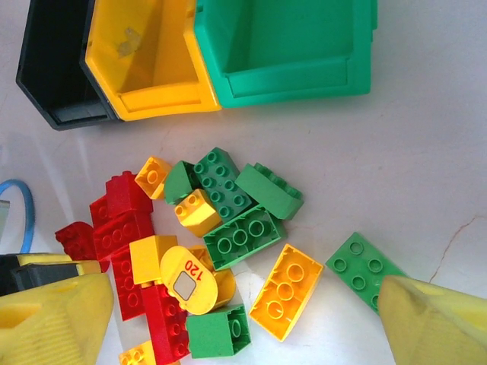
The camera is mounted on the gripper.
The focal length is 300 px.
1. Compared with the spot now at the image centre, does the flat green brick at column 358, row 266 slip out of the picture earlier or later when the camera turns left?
earlier
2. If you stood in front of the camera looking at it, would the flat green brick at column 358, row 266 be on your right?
no
